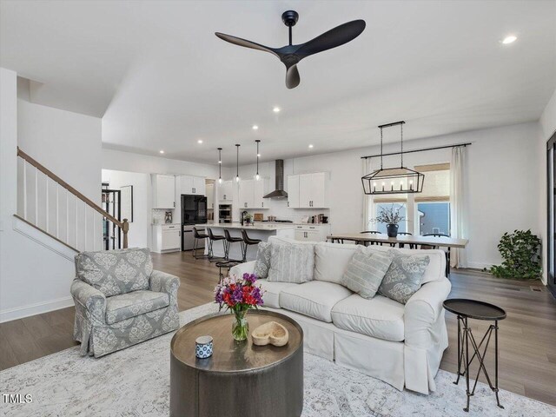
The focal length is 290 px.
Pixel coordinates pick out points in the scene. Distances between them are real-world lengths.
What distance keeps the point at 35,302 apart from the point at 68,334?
1.08m

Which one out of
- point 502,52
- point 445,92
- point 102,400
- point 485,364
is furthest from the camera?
point 445,92

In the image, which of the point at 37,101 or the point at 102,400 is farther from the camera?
the point at 37,101

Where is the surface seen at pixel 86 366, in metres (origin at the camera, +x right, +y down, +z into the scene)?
(-1.66, 1.36, 2.47)

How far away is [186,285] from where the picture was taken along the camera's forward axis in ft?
16.4

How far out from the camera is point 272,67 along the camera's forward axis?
330cm

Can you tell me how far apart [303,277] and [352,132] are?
401 cm

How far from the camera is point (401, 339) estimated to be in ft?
7.10

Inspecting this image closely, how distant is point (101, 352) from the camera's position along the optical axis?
2.57 metres

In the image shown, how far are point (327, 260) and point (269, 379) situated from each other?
184cm

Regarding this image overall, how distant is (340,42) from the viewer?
2.11 metres

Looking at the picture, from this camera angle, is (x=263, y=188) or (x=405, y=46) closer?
(x=405, y=46)

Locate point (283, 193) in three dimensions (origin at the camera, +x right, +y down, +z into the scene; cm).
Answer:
(18, -48, 899)

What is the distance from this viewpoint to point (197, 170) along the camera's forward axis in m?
10.0

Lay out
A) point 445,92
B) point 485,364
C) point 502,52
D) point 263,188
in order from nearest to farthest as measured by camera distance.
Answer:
point 485,364 < point 502,52 < point 445,92 < point 263,188

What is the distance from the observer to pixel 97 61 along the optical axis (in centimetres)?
318

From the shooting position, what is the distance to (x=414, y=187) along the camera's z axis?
22.2 feet

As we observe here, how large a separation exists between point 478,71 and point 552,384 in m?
3.27

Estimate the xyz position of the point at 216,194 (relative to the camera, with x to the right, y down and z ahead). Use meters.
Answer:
(-2.24, -0.53, 10.47)

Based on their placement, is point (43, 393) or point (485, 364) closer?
point (43, 393)

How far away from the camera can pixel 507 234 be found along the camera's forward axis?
568 centimetres

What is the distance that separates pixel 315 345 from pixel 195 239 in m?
6.10

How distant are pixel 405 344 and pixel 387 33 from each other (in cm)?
271
